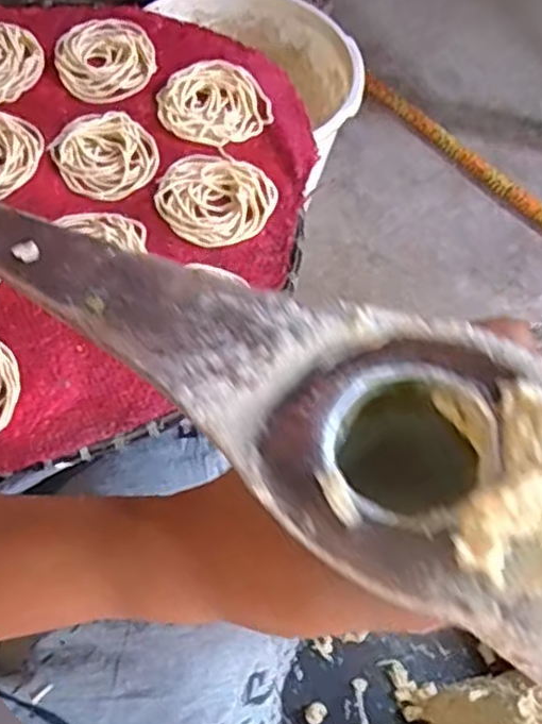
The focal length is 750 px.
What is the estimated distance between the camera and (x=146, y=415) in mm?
377

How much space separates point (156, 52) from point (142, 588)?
1.340ft

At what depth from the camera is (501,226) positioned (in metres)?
1.015

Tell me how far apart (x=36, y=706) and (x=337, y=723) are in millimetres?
375

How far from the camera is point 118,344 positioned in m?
0.194

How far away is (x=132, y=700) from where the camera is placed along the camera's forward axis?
0.396m

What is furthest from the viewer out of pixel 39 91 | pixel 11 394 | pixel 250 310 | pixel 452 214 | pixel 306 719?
pixel 452 214

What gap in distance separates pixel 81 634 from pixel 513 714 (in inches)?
15.87

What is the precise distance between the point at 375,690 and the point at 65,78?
582 millimetres

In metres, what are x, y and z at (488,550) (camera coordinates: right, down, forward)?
(0.040, 0.036, 0.153)

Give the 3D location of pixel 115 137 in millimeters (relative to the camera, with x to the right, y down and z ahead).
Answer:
(-101, -144, 471)

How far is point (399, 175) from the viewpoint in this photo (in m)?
1.041

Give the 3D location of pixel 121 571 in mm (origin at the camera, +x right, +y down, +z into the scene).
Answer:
(-47, 65, 230)

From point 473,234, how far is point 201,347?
0.884m

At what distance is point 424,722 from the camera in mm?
701

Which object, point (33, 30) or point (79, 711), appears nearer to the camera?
point (79, 711)

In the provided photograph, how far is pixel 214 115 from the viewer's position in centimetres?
49.1

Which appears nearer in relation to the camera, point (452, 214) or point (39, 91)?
point (39, 91)

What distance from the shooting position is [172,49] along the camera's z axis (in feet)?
1.696

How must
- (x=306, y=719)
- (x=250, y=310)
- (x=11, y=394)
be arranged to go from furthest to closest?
(x=306, y=719) → (x=11, y=394) → (x=250, y=310)

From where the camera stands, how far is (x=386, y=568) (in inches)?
6.31

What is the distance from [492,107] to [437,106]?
75mm

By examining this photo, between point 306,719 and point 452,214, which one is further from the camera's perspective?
point 452,214
